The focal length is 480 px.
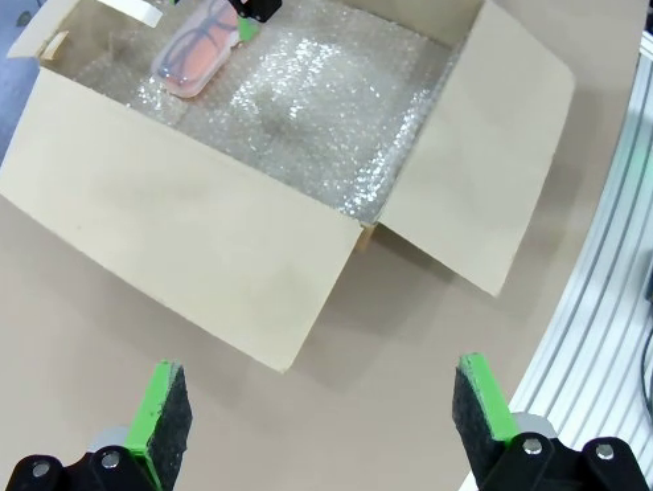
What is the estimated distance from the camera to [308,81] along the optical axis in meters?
0.475

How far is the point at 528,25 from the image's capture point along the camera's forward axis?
50.4 cm

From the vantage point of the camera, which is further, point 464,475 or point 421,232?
point 464,475

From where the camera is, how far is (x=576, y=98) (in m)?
0.485

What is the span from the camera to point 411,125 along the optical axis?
454 mm

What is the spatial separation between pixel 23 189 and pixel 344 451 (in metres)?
0.383

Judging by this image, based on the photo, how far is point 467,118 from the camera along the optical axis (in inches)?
14.45

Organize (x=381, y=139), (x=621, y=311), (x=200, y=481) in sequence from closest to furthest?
1. (x=200, y=481)
2. (x=381, y=139)
3. (x=621, y=311)

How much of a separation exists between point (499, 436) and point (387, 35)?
1.560ft

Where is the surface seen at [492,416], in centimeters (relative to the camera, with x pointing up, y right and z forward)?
(-4.1, 4.0, 10.6)

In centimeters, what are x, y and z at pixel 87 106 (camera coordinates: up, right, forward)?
(12.1, -20.9, 37.2)

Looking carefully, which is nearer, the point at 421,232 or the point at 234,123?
the point at 421,232

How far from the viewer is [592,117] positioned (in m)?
0.481

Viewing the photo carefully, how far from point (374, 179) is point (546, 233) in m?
0.186

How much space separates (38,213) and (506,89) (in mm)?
431

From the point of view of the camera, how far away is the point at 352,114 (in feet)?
1.529

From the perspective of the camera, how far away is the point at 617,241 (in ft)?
1.983

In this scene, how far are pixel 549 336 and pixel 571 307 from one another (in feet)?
0.173

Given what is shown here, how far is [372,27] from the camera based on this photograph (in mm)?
489

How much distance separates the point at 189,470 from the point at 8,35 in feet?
6.662

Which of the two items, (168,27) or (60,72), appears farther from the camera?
(168,27)

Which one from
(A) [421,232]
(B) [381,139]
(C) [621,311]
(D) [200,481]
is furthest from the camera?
(C) [621,311]

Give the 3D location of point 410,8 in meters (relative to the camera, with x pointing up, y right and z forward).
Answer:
(0.249, 0.090, 0.458)
